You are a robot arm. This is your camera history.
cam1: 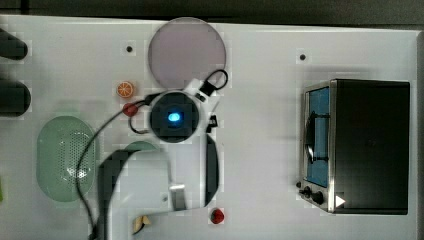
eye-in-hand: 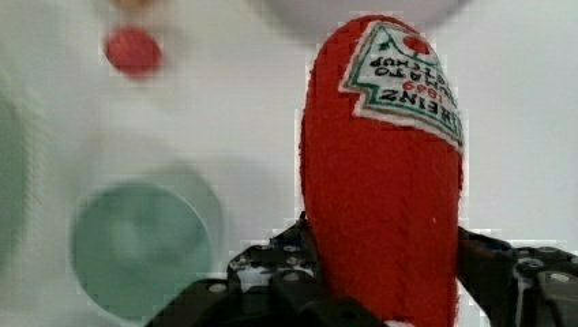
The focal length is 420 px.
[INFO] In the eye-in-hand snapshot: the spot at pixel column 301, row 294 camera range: 10 centimeters
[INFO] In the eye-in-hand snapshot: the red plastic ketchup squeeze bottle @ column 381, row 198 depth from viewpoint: 13 centimeters
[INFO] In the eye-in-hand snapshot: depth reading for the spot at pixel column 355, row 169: 13 centimeters
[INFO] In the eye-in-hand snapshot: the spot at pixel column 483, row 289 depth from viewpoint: 13 centimeters
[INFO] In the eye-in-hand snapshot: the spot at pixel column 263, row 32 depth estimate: 40 centimeters
